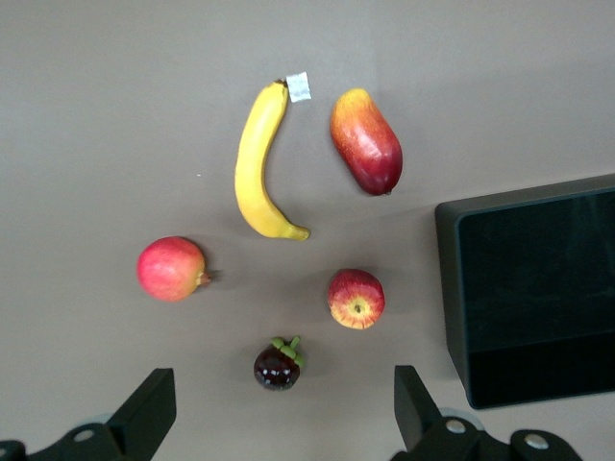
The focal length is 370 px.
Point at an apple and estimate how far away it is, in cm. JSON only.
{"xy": [356, 297], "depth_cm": 43.8}
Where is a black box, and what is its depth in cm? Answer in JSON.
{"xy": [528, 254], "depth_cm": 48.5}
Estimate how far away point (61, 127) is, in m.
0.450
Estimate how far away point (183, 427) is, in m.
0.563
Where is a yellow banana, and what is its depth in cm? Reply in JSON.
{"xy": [259, 211], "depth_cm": 44.2}
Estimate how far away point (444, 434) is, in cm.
10.1
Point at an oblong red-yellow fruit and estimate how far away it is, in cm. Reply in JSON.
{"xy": [366, 141], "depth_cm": 39.8}
